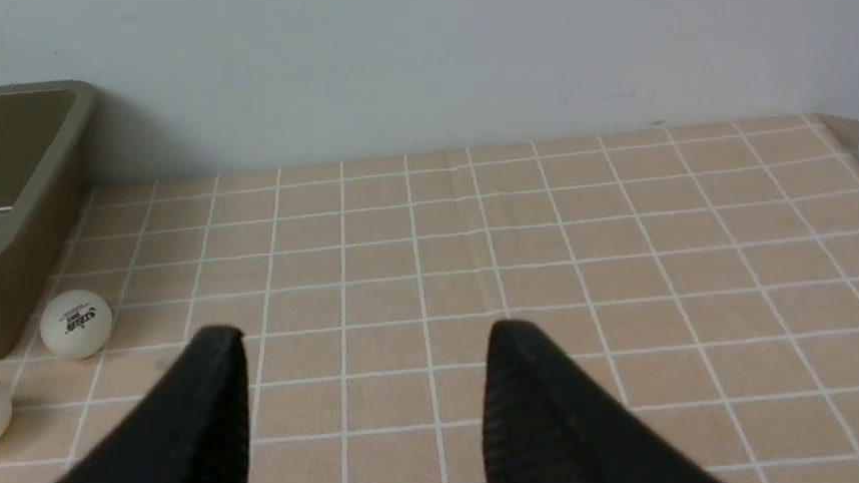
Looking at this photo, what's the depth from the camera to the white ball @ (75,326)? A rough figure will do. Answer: 52 cm
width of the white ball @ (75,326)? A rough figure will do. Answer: 4 cm
